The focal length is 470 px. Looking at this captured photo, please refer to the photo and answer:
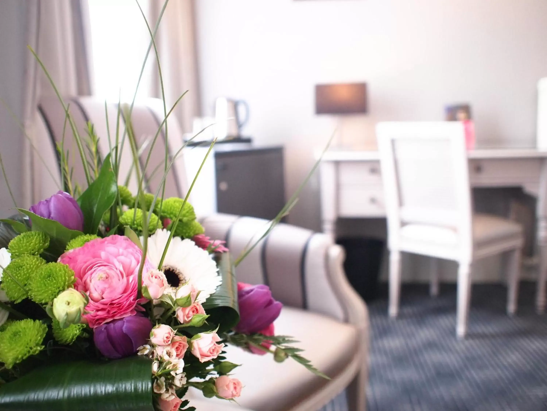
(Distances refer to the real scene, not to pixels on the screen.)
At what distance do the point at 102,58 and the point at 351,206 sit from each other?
3.90ft

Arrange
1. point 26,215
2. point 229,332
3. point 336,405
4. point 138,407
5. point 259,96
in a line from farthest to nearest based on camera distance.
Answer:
1. point 259,96
2. point 336,405
3. point 229,332
4. point 26,215
5. point 138,407

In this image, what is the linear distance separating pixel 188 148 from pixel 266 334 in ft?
3.06

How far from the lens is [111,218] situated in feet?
1.60

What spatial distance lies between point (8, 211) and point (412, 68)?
1.92 m

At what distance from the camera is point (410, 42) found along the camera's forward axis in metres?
2.30

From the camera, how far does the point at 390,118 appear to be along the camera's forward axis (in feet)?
7.75

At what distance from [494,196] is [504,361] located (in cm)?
100

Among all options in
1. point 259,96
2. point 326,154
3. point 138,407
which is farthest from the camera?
point 259,96

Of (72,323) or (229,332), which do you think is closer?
(72,323)

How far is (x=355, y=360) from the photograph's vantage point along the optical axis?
0.99m

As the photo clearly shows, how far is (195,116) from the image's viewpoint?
2.37 meters

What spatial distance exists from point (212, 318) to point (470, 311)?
1.90 m

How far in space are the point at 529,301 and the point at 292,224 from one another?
1.19 metres

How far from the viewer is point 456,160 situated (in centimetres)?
168

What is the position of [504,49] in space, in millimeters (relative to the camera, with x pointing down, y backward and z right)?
(-758, -2266, 1126)

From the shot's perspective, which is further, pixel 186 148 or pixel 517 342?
pixel 517 342

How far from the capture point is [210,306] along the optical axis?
0.44 m

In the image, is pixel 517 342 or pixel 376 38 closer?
pixel 517 342

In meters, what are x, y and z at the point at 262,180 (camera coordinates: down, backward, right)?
(-0.11, -1.98, -0.05)

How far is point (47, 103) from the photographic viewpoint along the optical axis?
104 cm

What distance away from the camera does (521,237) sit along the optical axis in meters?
1.94

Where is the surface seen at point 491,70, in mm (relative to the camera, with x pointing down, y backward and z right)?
(-661, -2283, 1068)
